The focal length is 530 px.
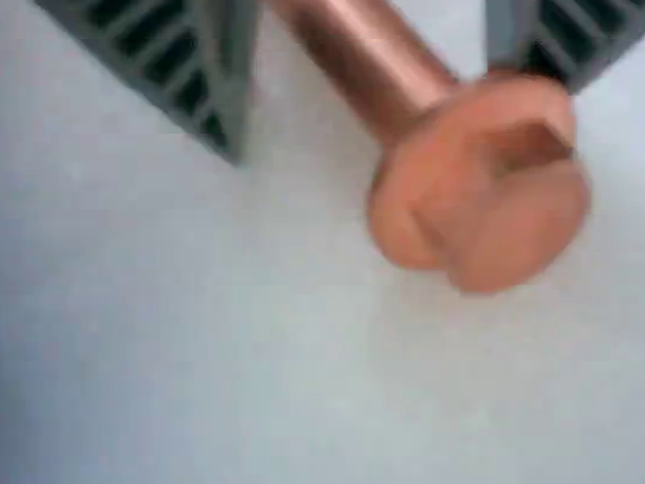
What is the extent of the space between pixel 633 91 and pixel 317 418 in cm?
11.9

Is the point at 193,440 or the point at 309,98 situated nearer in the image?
the point at 309,98

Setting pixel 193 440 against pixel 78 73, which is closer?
pixel 78 73

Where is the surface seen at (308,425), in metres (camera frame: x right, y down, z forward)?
(-0.004, 0.057, 0.165)

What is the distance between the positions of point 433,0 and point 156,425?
0.469 feet

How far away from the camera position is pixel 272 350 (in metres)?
0.153

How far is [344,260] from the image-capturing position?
0.454 feet

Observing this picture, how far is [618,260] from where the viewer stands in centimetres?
13.4

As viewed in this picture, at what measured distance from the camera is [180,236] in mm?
138

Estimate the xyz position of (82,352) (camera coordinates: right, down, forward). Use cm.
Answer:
(-7.1, 3.3, 15.6)

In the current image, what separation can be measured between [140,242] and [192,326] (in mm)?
28

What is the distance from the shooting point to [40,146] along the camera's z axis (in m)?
0.129

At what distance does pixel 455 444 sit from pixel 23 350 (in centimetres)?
13.3

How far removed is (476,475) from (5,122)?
0.167m

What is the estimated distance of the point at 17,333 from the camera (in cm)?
15.4

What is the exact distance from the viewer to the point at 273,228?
5.34 inches

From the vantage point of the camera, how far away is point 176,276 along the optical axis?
0.143m

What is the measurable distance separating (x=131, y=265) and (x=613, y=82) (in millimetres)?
123

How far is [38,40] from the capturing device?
4.65 inches

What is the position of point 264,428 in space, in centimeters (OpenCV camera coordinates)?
(-1.8, 5.8, 16.6)
